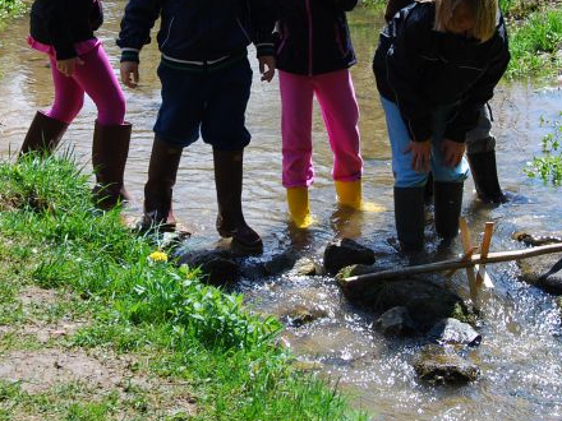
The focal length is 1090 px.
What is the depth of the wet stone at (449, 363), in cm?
458.2
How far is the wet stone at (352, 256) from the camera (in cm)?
557.8
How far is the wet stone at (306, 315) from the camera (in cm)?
520.7
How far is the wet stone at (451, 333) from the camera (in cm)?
491.0
